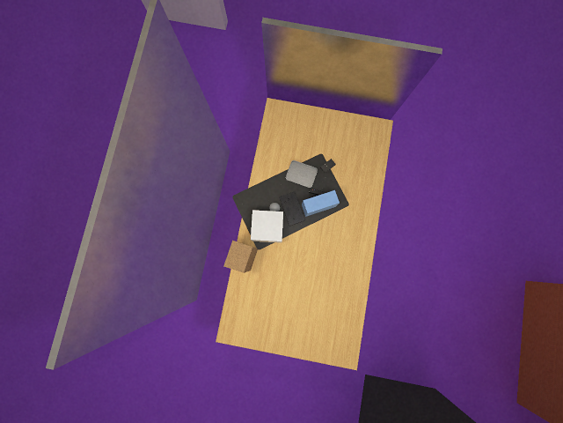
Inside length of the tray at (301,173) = 0.113m
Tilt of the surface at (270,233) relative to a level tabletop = 0 degrees
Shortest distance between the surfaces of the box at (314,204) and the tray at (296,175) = 0.053m
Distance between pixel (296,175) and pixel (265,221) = 0.261m
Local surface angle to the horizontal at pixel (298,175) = 0 degrees
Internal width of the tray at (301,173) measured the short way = 0.087m
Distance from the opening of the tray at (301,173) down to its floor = 0.018m
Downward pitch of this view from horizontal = 81 degrees
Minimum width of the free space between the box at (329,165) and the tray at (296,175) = 0.017m
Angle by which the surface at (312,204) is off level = 1 degree
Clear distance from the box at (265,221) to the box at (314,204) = 0.086m
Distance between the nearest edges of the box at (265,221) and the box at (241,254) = 0.024m
